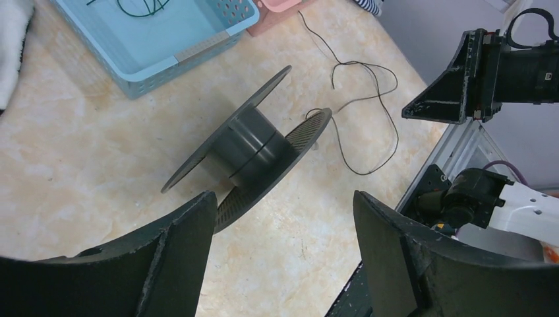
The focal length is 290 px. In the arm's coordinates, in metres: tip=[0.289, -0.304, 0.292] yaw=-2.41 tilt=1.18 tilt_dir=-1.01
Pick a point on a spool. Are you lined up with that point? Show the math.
Spool: at (255, 155)
Where the gripper would land if it went straight down: (228, 214)
Offset right in the picture ≈ 0.026 m
Offset up in the picture ≈ 0.062 m
Picture right, in the arm's axes = (cos(yaw), sin(yaw)) = (cos(-2.41), sin(-2.41)) = (-0.744, -0.668)
Picture up, in the arm's axes = (-sin(yaw), cos(yaw)) = (0.668, -0.744)
Move = offset right × picture right + offset up × picture up = 0.026 × (-0.744, -0.668) + 0.062 × (0.668, -0.744) = (0.022, -0.063) m
Target = tip + move = (0.289, -0.304) + (0.022, -0.063) = (0.311, -0.367) m
Distance to move = √(0.022² + (-0.063)²) = 0.067 m
Lined up (within 0.02 m)? 0.067 ≥ 0.02, so no
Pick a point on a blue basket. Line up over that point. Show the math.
Blue basket: at (148, 49)
Where the gripper would land if it went straight down: (228, 214)
Offset right in the picture ≈ -0.102 m
Offset up in the picture ≈ 0.237 m
Picture right, in the arm's axes = (cos(yaw), sin(yaw)) = (cos(-2.41), sin(-2.41)) = (-0.744, -0.668)
Picture up, in the arm's axes = (-sin(yaw), cos(yaw)) = (0.668, -0.744)
Move = offset right × picture right + offset up × picture up = -0.102 × (-0.744, -0.668) + 0.237 × (0.668, -0.744) = (0.234, -0.108) m
Target = tip + move = (0.289, -0.304) + (0.234, -0.108) = (0.523, -0.412) m
Distance to move = √(0.234² + (-0.108)²) = 0.258 m
Lined up already (within 0.02 m)? 0.258 ≥ 0.02, so no
